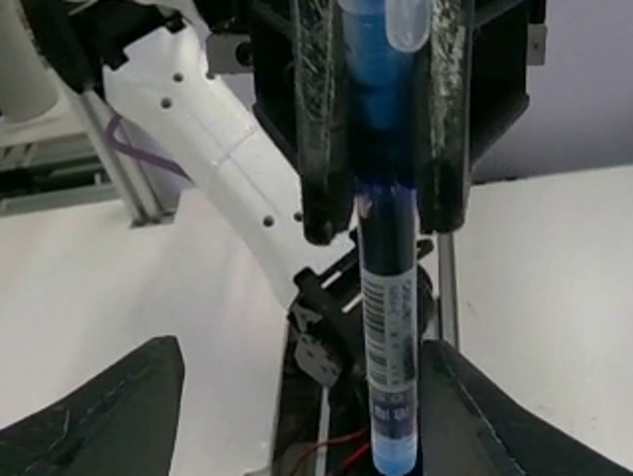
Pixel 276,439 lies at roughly 57.9 centimetres from the camera.
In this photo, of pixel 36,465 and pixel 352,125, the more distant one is pixel 352,125.
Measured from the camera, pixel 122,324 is 71.5 centimetres away.
